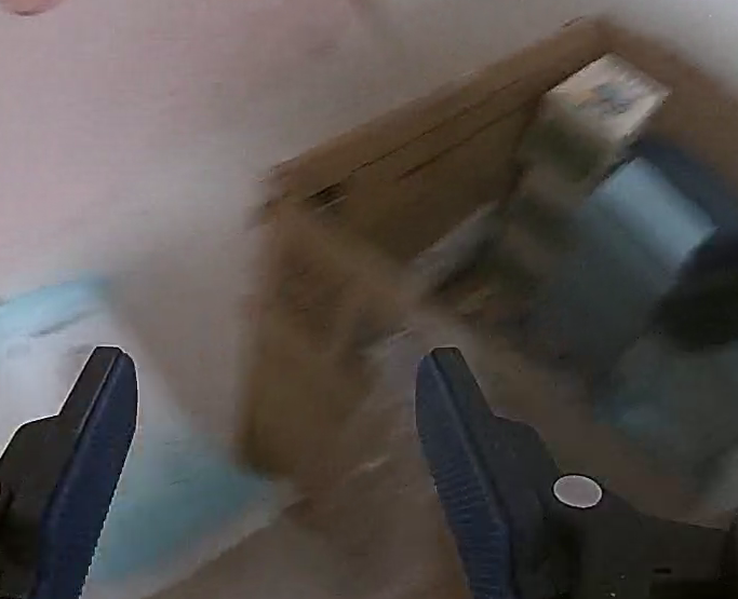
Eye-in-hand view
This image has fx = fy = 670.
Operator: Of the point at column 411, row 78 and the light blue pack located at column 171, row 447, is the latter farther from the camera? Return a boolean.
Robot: False
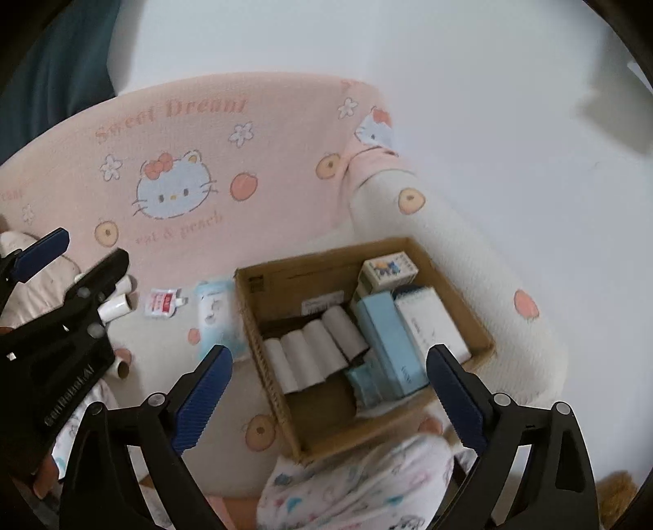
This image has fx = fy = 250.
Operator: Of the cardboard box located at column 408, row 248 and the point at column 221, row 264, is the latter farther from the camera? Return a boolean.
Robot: True
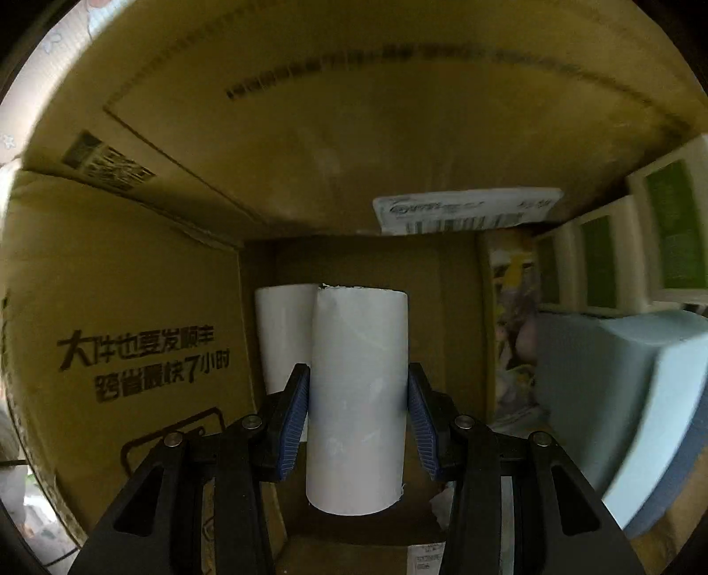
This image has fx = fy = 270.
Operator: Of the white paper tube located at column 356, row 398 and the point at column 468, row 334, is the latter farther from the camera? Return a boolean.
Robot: True
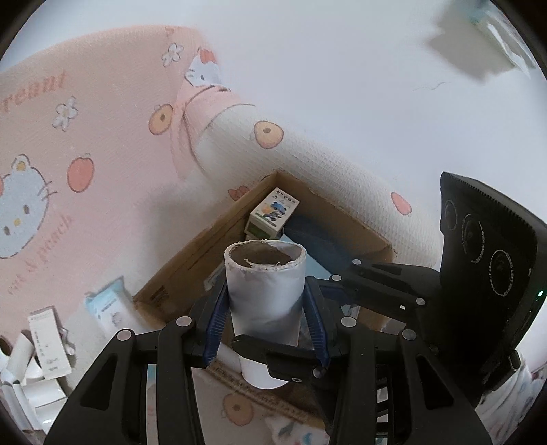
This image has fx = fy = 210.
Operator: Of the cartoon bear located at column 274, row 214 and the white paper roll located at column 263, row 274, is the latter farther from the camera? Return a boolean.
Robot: False
